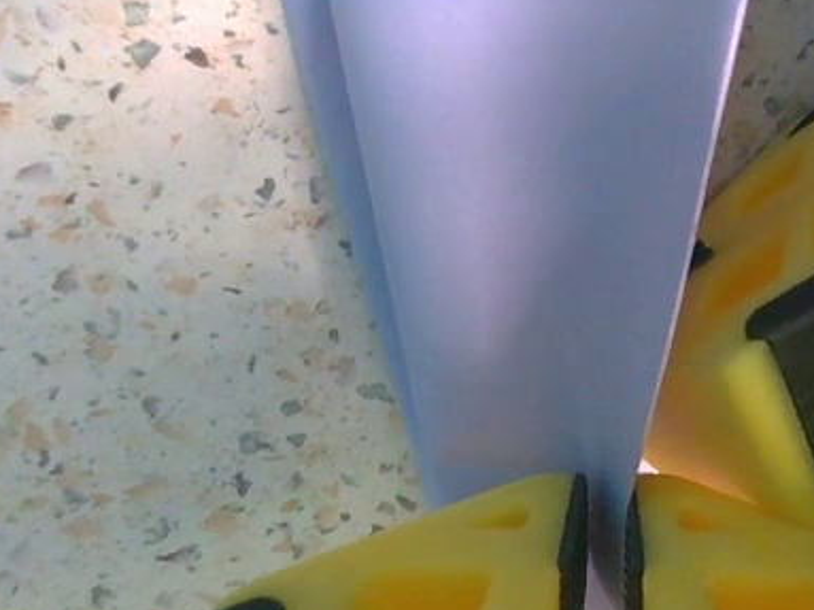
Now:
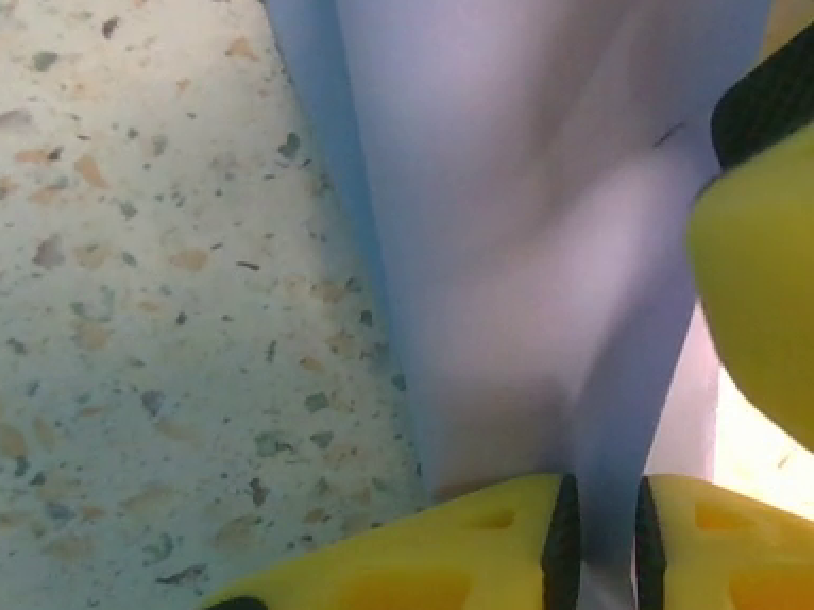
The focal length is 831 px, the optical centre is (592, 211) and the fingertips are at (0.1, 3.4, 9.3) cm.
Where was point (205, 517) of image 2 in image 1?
[196, 504]
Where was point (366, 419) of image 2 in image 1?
[334, 423]
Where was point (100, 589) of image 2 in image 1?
[109, 564]
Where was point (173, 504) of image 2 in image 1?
[169, 493]
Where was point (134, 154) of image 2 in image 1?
[136, 197]
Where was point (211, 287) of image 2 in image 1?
[200, 309]
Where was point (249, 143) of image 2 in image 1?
[231, 187]
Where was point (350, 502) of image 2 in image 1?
[322, 494]
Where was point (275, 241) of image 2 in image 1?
[254, 269]
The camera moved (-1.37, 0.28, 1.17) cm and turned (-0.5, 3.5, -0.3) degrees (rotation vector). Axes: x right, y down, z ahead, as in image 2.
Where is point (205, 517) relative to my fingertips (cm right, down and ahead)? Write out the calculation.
In image 1: (196, 504)
Lens distortion: small
Corrected for the turn = (196, 504) rotated by (0.5, -3.5, 0.3) degrees = (132, 503)
Parallax in x = 132 - 205 = -73 px
Pixels from centre = 132 - 592 = -460 px
Depth = (focal length * move right - pixels from centre * move ahead) / parallax = (831 * (-1.37) - (-460) * 1.17) / (-73) = (-1138.47 - (-538.2)) / (-73) = -600.27 / (-73) = 8.2 cm
Right of the camera = (x - centre x) * depth / focal length = (205 - 592) * 8.2 / 831 = -3.8 cm
Down from the camera = (y - centre y) * depth / focal length = (517 - 211) * 8.2 / 831 = 3.0 cm
Offset = (right, down, depth) - fingertips = (-3.8, 3.0, 8.2) - (0.1, 3.4, 9.3) = (-3.9, -0.4, -1.1) cm
Between the fingers? maybe
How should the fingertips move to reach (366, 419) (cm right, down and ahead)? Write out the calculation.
In image 1: (334, 423)
Lens distortion: small
Corrected for the turn = (334, 423) rotated by (0.5, -3.5, 0.3) degrees = (277, 418)
Parallax in x = 277 - 366 = -89 px
Pixels from centre = 277 - 592 = -315 px
Depth = (focal length * move right - pixels from centre * move ahead) / parallax = (831 * (-1.37) - (-315) * 1.17) / (-89) = (-1138.47 - (-368.55)) / (-89) = -769.92 / (-89) = 8.7 cm
Right of the camera = (x - centre x) * depth / focal length = (366 - 592) * 8.7 / 831 = -2.4 cm
Down from the camera = (y - centre y) * depth / focal length = (419 - 211) * 8.7 / 831 = 2.2 cm
Offset = (right, down, depth) - fingertips = (-2.4, 2.2, 8.7) - (0.1, 3.4, 9.3) = (-2.5, -1.2, -0.6) cm
Between the fingers? maybe
